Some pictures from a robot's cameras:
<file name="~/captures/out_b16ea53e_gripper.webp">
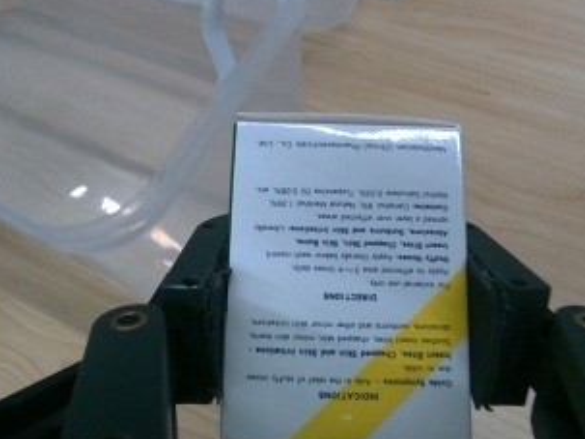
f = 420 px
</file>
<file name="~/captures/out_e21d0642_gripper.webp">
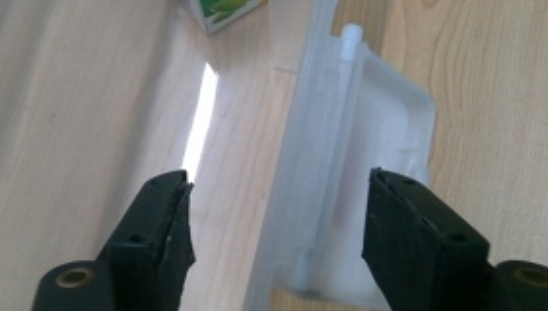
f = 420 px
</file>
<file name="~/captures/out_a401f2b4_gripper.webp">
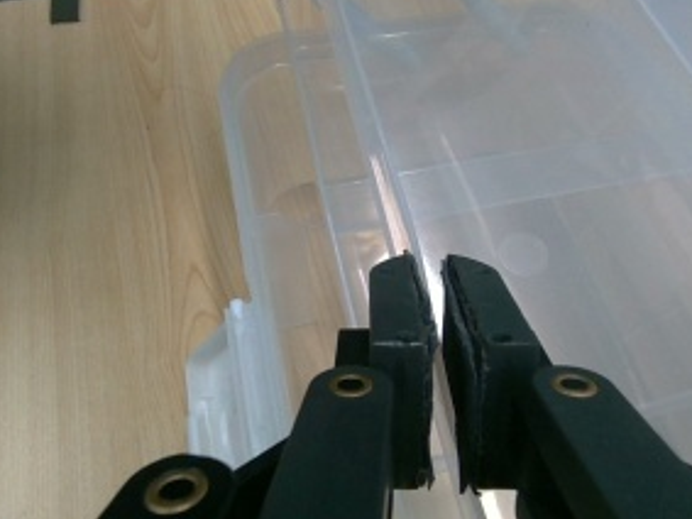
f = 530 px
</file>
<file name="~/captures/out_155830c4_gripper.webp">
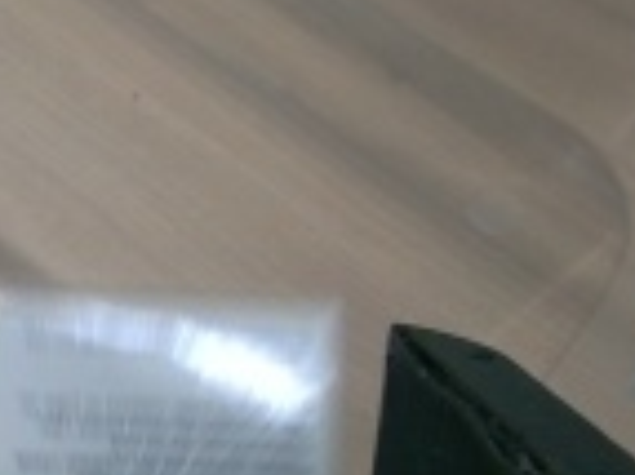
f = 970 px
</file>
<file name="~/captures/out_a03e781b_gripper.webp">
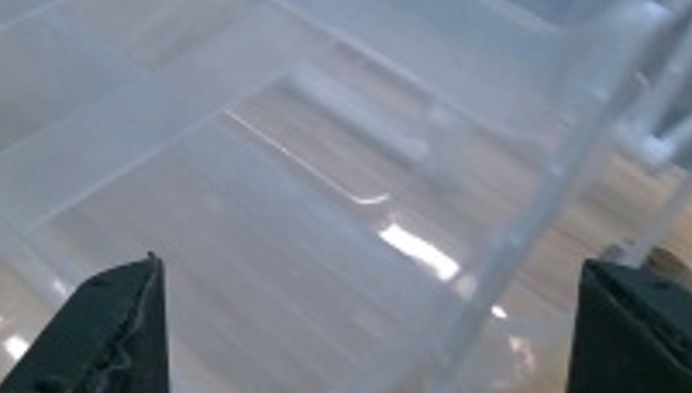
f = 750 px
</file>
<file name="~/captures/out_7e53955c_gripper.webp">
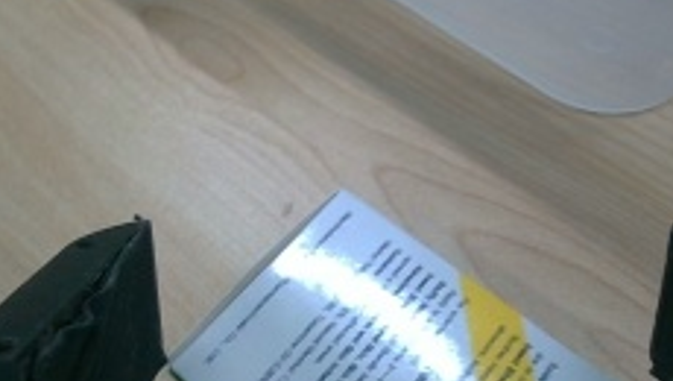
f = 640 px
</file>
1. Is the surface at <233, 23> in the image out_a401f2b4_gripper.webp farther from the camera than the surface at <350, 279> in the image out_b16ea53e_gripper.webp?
Yes.
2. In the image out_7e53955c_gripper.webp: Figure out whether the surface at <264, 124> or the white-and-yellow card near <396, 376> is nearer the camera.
white-and-yellow card near <396, 376>
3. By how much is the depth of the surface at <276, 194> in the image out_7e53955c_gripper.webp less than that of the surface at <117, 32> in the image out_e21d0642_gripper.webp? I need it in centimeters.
4
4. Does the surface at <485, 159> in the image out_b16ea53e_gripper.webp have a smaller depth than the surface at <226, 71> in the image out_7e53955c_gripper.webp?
No.
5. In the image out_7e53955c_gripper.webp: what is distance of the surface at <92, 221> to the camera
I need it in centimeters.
17
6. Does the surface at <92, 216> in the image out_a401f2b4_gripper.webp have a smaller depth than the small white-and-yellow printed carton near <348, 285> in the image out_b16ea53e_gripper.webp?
No.
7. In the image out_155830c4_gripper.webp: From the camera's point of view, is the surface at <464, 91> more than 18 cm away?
Yes.
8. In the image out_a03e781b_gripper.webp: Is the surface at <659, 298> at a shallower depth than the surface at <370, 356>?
Yes.
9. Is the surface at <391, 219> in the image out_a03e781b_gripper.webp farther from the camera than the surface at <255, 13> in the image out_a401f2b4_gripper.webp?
No.
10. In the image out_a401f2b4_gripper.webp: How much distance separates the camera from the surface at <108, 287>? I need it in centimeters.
30
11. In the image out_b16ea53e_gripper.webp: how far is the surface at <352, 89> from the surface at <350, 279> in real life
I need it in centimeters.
25
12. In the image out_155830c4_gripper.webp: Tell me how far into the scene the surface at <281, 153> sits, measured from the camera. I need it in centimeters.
21
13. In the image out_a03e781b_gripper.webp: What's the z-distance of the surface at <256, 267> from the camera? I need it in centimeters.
33
